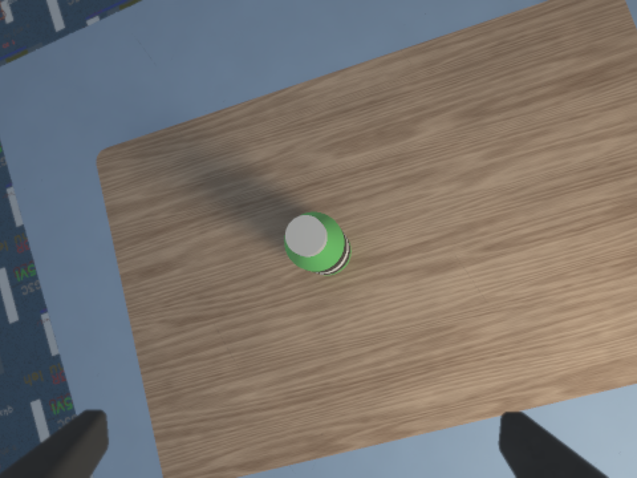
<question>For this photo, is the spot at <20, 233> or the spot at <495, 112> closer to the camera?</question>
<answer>the spot at <495, 112></answer>
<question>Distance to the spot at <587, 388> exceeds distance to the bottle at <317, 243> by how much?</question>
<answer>91 mm</answer>
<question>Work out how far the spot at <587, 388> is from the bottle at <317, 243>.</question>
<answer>289 mm</answer>
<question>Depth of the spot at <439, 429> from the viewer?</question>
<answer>480 mm</answer>
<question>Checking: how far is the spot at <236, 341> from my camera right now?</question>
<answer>515 mm</answer>
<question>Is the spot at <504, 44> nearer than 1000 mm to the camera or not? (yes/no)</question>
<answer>yes</answer>
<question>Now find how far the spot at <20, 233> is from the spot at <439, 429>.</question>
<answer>1246 mm</answer>
